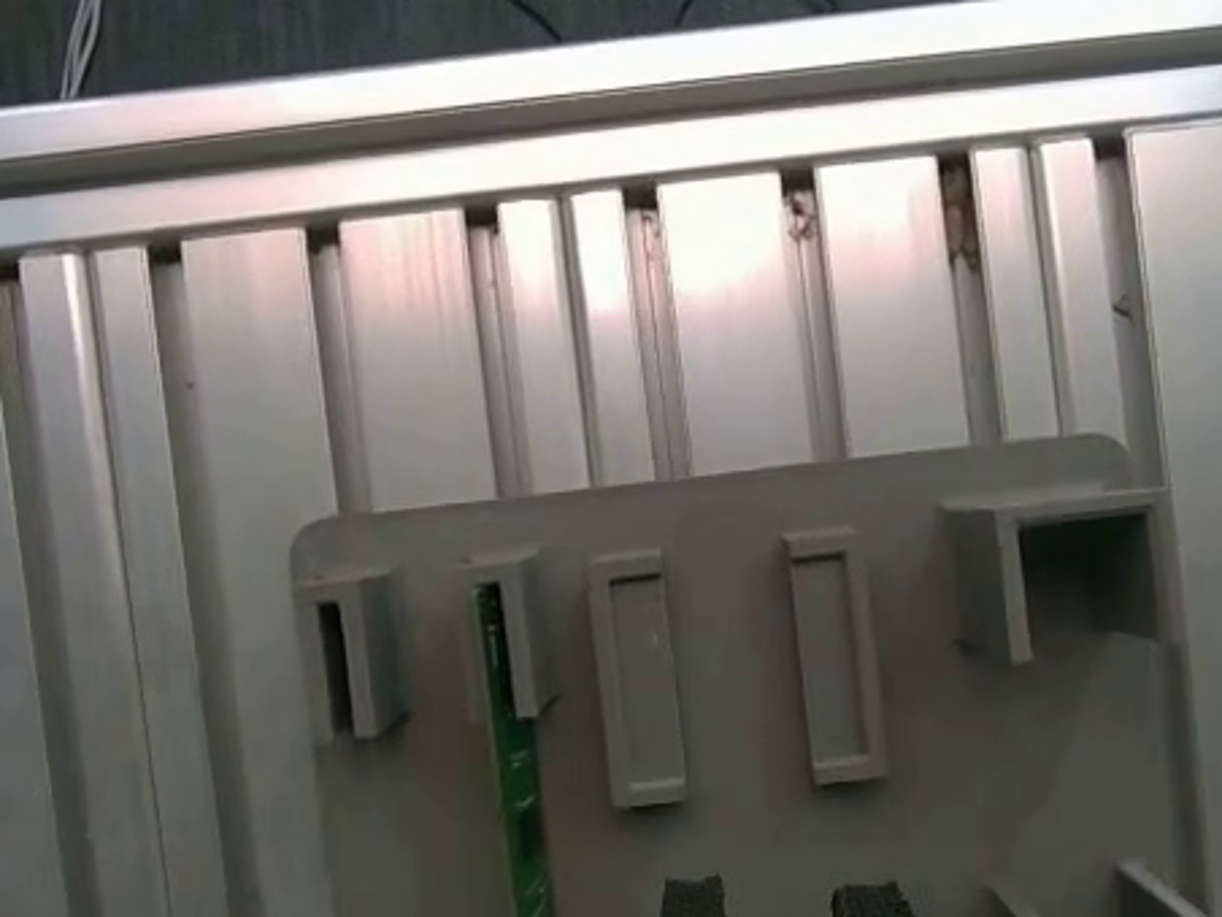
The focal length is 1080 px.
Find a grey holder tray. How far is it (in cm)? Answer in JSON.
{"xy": [744, 534], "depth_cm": 25.9}
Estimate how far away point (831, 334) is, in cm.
27.1
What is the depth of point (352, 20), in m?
1.087
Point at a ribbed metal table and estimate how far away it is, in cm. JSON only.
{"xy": [744, 261], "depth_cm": 26.8}
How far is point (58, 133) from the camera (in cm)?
26.2
